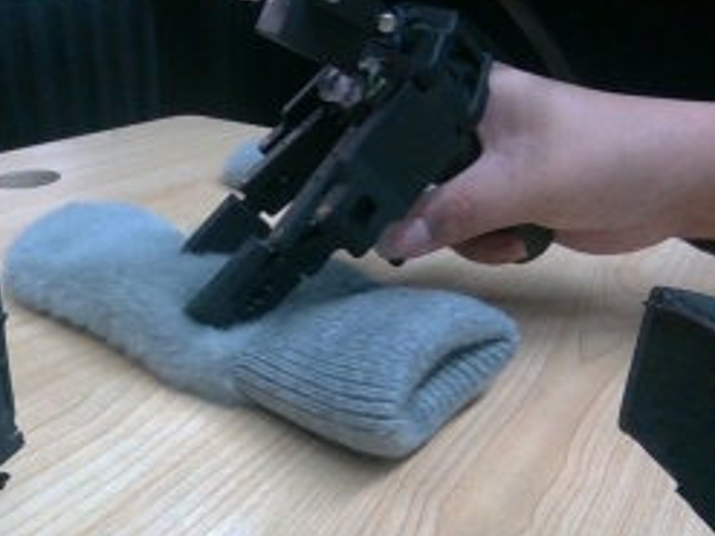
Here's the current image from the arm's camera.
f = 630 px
Give me the range from the camera to pixel (x=516, y=108). Answer: About 23.7 centimeters.
Length of the straight line joining pixel (x=56, y=215) and pixel (x=50, y=430)? Answer: About 12.9 centimeters.
Is pixel (x=50, y=430) at a shallower depth than pixel (x=94, y=212)? Answer: Yes.
Check whether pixel (x=56, y=215) lies at a greater depth than pixel (x=288, y=241). Answer: Yes.
